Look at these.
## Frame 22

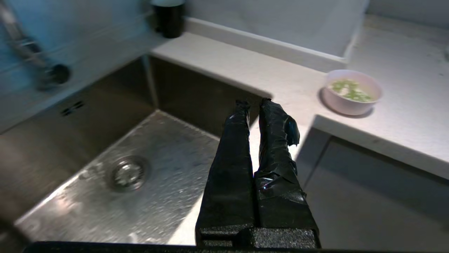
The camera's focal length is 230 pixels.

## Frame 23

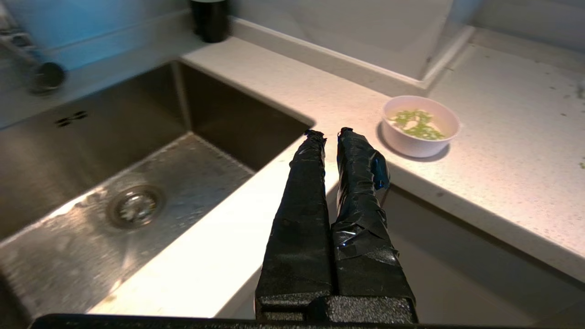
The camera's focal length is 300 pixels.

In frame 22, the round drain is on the left.
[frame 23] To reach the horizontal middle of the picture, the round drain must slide right.
